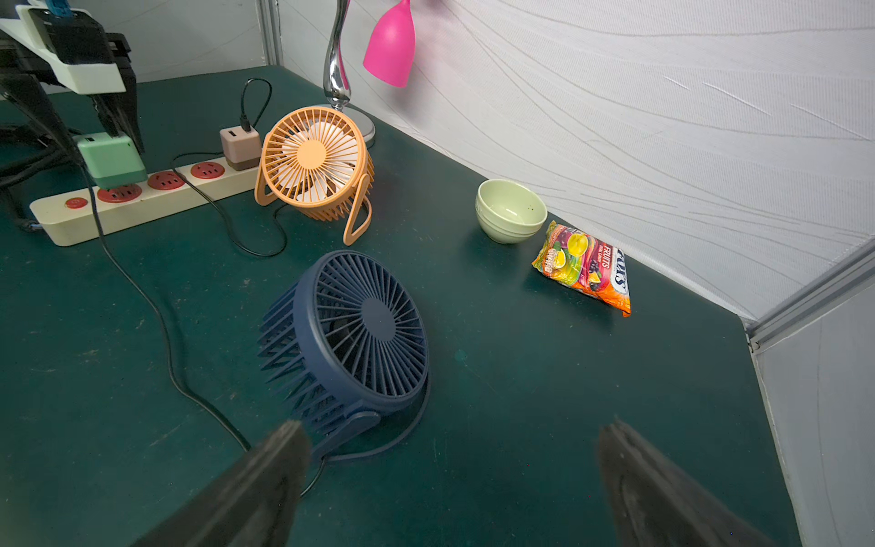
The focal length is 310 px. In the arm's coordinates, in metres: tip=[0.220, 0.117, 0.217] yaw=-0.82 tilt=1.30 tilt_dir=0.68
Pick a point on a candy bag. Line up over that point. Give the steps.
Candy bag: at (579, 260)
Spot straight below the gripper: below the image
Error right in the image ≈ 0.242 m
Error up in the image ≈ 0.320 m
Image right, in the arm's axes = (cos(yaw), sin(yaw)) = (cos(-0.82), sin(-0.82)) = (0.682, -0.731)
Image up, in the arm's axes = (-sin(yaw), cos(yaw)) = (0.731, 0.682)
Move = error right · image right + error up · image up = 0.242 · (0.682, -0.731) + 0.320 · (0.731, 0.682) = (0.399, 0.041) m
New position = tip + move = (0.220, 0.117) + (0.399, 0.041) = (0.619, 0.158) m
Distance to move = √(0.399² + 0.041²) = 0.401 m
Lined up before moving (within 0.02 m)? 0.401 ≥ 0.02, so no
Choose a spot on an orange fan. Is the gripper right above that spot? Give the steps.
Orange fan: at (317, 166)
Spot straight below the gripper: below the image
Error right in the image ≈ -0.146 m
Error up in the image ≈ 0.332 m
Image right, in the arm's axes = (cos(yaw), sin(yaw)) = (cos(-0.82), sin(-0.82)) = (0.682, -0.731)
Image up, in the arm's axes = (-sin(yaw), cos(yaw)) = (0.731, 0.682)
Move = error right · image right + error up · image up = -0.146 · (0.682, -0.731) + 0.332 · (0.731, 0.682) = (0.143, 0.333) m
New position = tip + move = (0.220, 0.117) + (0.143, 0.333) = (0.363, 0.450) m
Distance to move = √(0.143² + 0.333²) = 0.362 m
Lined up (within 0.02 m)? 0.362 ≥ 0.02, so no
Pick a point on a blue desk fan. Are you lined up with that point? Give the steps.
Blue desk fan: at (344, 344)
Spot straight below the gripper: below the image
Error right in the image ≈ -0.054 m
Error up in the image ≈ 0.090 m
Image right, in the arm's axes = (cos(yaw), sin(yaw)) = (cos(-0.82), sin(-0.82)) = (0.682, -0.731)
Image up, in the arm's axes = (-sin(yaw), cos(yaw)) = (0.731, 0.682)
Move = error right · image right + error up · image up = -0.054 · (0.682, -0.731) + 0.090 · (0.731, 0.682) = (0.029, 0.101) m
New position = tip + move = (0.220, 0.117) + (0.029, 0.101) = (0.249, 0.218) m
Distance to move = √(0.029² + 0.101²) = 0.105 m
Lined up (within 0.02 m)? 0.105 ≥ 0.02, so no
